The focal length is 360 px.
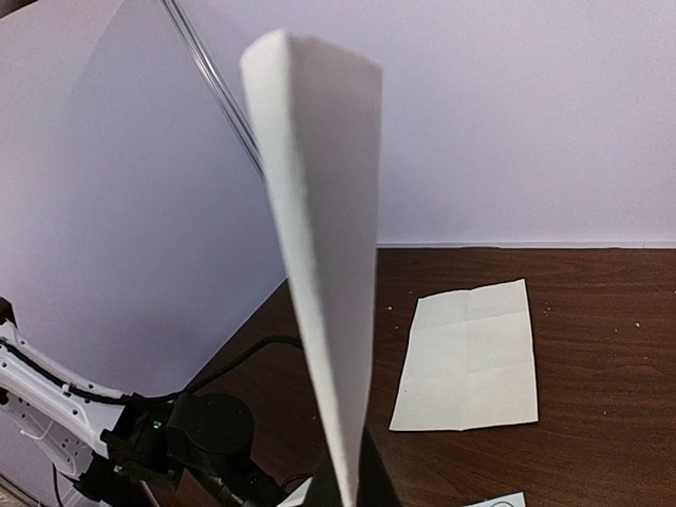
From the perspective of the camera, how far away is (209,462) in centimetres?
23.3

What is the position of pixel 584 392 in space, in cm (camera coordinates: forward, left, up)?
(33.0, -28.2, -16.5)

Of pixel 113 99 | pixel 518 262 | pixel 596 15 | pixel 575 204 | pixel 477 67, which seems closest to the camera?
pixel 596 15

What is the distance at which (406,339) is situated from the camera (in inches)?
21.69

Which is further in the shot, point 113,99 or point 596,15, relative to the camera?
point 113,99

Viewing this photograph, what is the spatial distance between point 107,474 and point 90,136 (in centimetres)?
65.3

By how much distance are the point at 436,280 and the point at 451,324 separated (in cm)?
12.4

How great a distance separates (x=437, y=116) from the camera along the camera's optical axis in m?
0.567

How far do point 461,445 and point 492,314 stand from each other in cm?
21.1

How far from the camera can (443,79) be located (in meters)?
0.517

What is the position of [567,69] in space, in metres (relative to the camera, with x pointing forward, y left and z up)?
(0.389, -0.315, 0.255)

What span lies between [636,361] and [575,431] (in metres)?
0.119

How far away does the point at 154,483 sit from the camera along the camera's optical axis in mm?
258

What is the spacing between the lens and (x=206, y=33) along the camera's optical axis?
28.60 inches

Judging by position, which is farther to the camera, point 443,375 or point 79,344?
point 79,344

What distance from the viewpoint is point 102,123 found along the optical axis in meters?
0.620

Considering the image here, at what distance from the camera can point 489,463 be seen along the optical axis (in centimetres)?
32.5
